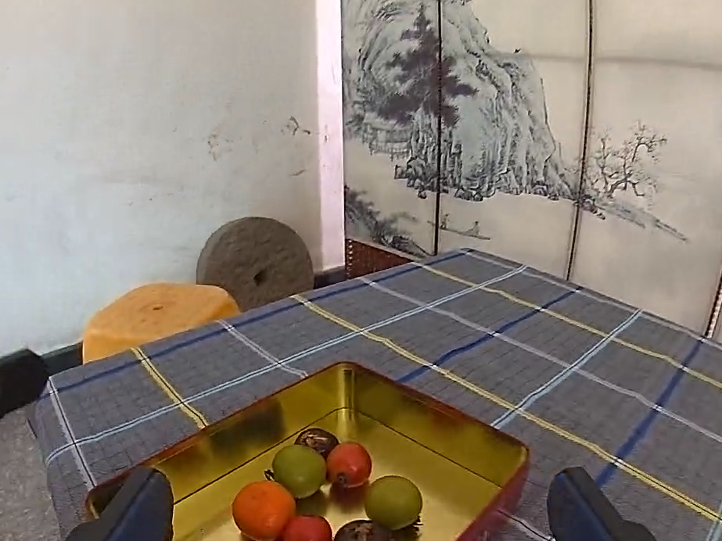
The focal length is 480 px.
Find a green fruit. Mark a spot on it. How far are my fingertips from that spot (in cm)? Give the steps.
Where the fingertips would meet: at (365, 469), depth ≈ 12.9 cm
Green fruit: at (395, 502), depth ≈ 28.5 cm
Ahead = object depth - fingertip depth = 28.5 - 12.9 = 15.6 cm
Right of the fingertips ≈ 2.0 cm
Down from the fingertips ≈ 6.6 cm
Straight-line distance = sqrt(ahead^2 + right^2 + down^2) = sqrt(15.6^2 + 2.0^2 + 6.6^2) = 17.1 cm
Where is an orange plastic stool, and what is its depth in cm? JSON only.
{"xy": [143, 315], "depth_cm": 96.7}
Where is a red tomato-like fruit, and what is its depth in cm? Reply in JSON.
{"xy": [308, 534], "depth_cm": 26.6}
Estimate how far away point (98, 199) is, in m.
1.390
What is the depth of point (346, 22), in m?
1.515
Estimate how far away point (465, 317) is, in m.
0.582
